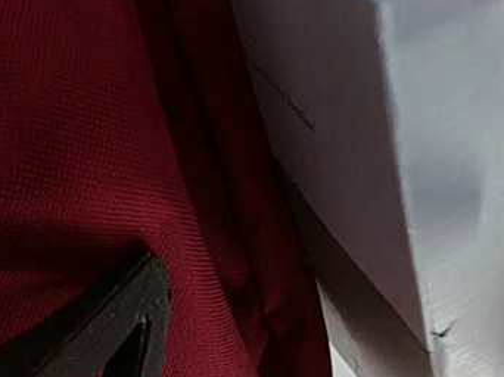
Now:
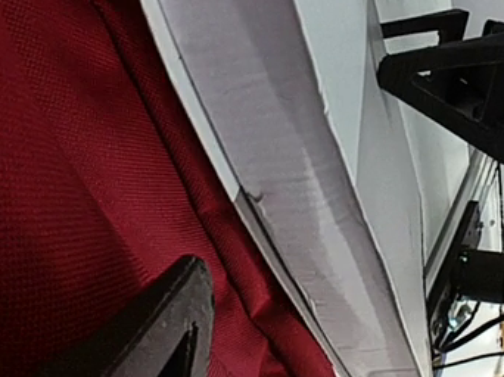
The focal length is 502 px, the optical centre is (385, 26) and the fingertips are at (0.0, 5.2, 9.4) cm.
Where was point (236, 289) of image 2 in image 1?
[255, 285]
